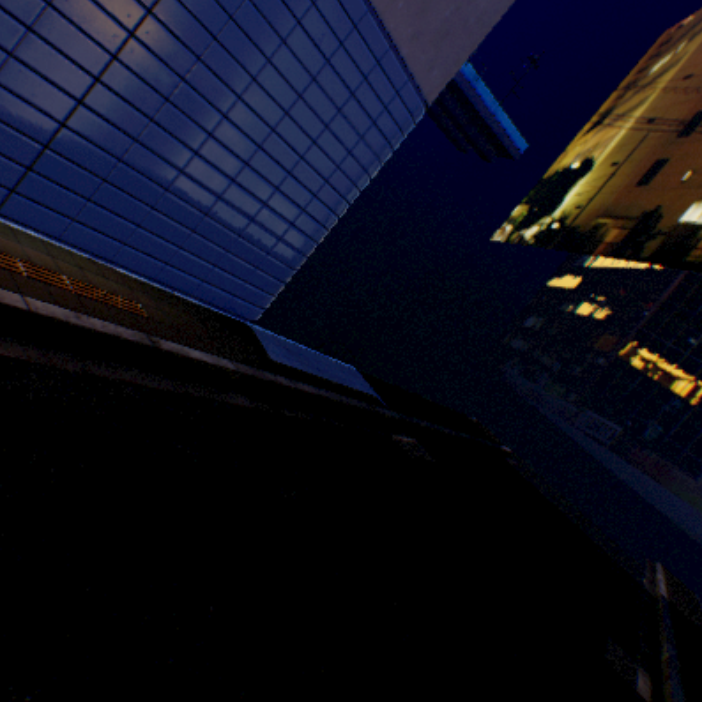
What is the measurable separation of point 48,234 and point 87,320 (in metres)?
1.61

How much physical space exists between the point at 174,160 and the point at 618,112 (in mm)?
47897

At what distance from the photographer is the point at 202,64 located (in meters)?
5.72

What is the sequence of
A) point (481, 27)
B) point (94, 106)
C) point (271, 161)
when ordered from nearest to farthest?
point (94, 106)
point (271, 161)
point (481, 27)

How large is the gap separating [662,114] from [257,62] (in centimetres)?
4006

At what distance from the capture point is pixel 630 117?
4128 centimetres

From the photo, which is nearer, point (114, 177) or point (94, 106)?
point (94, 106)

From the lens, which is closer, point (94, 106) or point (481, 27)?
point (94, 106)

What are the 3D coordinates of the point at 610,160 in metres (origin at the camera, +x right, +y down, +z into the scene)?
(18.45, -13.85, 39.33)

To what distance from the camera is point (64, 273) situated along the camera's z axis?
5.49 metres

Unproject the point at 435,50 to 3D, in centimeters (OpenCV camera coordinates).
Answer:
(125, -450, 792)

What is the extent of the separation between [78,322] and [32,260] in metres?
0.95

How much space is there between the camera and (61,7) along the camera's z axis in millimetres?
4538

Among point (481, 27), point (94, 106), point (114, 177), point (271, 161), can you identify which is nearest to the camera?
point (94, 106)

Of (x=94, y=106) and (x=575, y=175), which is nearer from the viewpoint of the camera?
(x=94, y=106)

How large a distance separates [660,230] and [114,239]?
29.1 metres

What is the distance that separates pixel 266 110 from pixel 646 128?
130 ft

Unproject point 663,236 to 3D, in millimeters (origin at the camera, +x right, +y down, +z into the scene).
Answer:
(15456, -5905, 27955)

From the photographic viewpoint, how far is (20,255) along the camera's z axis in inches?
201

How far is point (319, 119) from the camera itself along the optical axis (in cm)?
730

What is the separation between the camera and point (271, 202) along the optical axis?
7739 mm

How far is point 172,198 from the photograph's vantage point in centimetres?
662

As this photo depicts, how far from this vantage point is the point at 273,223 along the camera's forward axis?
26.4ft
